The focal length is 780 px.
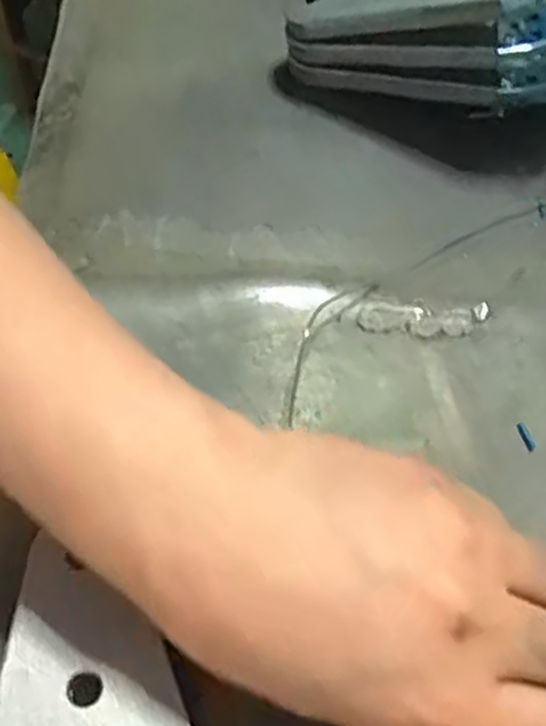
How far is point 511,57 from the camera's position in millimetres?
333

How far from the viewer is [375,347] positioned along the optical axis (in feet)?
0.989

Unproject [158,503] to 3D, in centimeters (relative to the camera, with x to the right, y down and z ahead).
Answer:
(-2.7, 3.3, 18.2)

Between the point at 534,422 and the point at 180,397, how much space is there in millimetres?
154

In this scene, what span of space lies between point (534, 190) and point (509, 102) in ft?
0.151

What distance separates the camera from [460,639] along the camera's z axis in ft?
0.582

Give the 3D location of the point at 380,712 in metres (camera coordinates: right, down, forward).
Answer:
(0.024, 0.077, 0.176)

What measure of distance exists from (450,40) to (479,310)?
122mm

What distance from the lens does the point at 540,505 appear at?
0.916ft

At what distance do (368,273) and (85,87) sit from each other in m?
0.167

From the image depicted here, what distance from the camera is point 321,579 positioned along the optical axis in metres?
0.179

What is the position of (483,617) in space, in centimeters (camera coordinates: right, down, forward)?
(4.8, 5.7, 18.0)

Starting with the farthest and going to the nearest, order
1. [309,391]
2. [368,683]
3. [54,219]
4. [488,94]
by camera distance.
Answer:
1. [488,94]
2. [54,219]
3. [309,391]
4. [368,683]

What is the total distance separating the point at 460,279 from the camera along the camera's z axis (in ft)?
1.061

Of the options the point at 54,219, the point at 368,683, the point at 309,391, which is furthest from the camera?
the point at 54,219

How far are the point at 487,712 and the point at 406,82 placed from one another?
27.8 centimetres

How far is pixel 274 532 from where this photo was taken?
18.3cm

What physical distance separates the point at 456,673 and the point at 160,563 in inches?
2.79

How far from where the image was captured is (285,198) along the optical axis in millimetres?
335

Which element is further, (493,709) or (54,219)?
(54,219)

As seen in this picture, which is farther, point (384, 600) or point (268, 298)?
point (268, 298)

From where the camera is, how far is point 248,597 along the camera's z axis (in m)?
0.181

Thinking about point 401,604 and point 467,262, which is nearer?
point 401,604
